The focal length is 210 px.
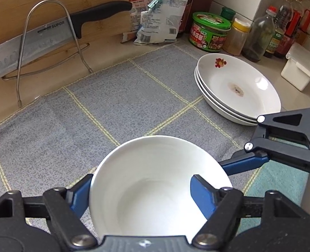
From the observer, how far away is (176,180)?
0.570 feet

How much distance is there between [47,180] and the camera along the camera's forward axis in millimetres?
223

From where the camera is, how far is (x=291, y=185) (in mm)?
288

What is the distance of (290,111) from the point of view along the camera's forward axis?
0.15 m

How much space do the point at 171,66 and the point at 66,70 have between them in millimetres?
209

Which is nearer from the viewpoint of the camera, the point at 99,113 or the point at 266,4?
the point at 99,113

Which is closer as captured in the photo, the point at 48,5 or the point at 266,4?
the point at 48,5

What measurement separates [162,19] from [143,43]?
73 mm

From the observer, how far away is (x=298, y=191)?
28.3 cm

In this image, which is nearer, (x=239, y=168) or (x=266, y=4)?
(x=239, y=168)

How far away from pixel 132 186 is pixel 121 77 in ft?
0.82

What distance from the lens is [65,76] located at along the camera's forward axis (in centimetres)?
34.6

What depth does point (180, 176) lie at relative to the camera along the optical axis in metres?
0.17

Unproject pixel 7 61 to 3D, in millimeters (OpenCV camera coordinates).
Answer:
(-211, -95, 239)

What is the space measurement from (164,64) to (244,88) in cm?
17.2

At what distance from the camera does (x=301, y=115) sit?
13.6 cm

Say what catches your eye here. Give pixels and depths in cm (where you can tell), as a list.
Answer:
- white bowl (156, 187): 17.0 cm
- wire rack (48, 34)

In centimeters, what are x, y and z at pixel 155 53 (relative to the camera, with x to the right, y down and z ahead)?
(0.1, -15.7, 44.3)
